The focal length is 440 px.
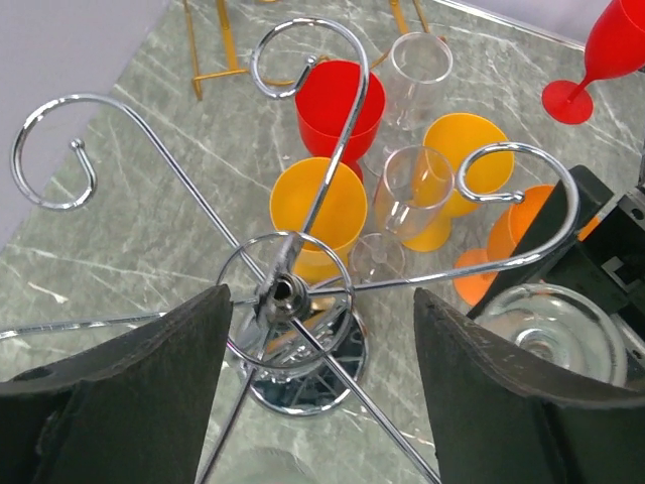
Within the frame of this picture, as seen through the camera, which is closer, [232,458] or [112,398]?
[112,398]

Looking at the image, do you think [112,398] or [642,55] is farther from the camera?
[642,55]

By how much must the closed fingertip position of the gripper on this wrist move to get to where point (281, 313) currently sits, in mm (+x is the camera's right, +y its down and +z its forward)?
(-15, 8, 15)

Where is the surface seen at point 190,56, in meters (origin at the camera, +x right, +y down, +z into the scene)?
(-0.181, -0.256, 0.608)

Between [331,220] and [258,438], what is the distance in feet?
0.782

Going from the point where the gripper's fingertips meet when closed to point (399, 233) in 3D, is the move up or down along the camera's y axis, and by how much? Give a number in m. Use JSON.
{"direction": "up", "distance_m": 0.026}

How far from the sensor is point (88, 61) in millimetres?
538

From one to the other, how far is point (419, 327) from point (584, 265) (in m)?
0.141

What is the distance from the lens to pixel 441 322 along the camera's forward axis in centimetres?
10.5

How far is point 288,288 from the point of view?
0.538ft

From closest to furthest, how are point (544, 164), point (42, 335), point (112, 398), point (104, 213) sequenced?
point (112, 398) → point (42, 335) → point (104, 213) → point (544, 164)

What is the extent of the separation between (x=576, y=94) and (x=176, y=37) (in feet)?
1.859

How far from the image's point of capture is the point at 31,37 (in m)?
0.459

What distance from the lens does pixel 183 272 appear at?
0.507 meters

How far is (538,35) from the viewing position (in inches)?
25.46

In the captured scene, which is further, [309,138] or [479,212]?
[479,212]

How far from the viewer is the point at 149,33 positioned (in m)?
0.618

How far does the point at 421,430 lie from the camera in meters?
0.459

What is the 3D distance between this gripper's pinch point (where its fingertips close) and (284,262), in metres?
0.023

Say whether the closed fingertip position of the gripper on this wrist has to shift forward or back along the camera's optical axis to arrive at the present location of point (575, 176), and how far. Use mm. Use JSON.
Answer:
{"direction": "forward", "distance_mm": 38}

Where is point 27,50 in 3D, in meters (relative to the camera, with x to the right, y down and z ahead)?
(-0.305, -0.198, 0.460)

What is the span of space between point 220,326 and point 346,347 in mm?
365

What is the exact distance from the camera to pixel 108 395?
0.228ft

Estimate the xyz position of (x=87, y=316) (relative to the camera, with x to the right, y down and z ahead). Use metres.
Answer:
(-0.260, 0.082, 0.488)

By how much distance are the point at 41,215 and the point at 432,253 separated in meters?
0.470

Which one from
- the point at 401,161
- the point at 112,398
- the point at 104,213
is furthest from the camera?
the point at 104,213

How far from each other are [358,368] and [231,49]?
0.456 metres
